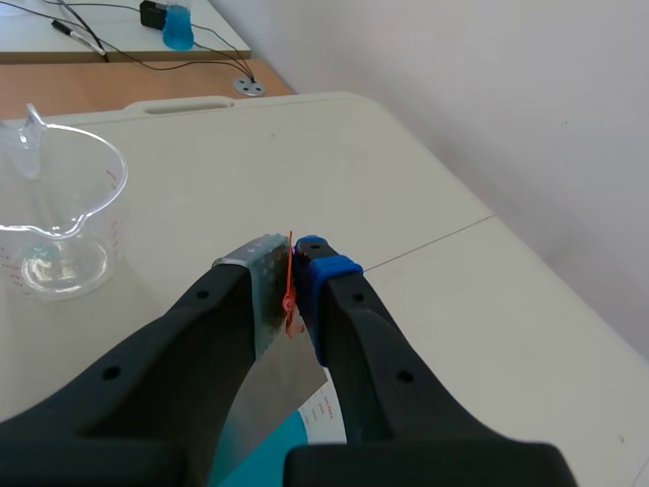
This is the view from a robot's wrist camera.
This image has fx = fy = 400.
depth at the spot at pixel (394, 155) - 50 cm
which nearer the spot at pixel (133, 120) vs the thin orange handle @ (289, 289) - the thin orange handle @ (289, 289)
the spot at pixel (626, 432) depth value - 33 cm
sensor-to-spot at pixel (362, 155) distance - 48 cm
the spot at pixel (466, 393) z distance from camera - 31 cm
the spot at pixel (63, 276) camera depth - 25 cm
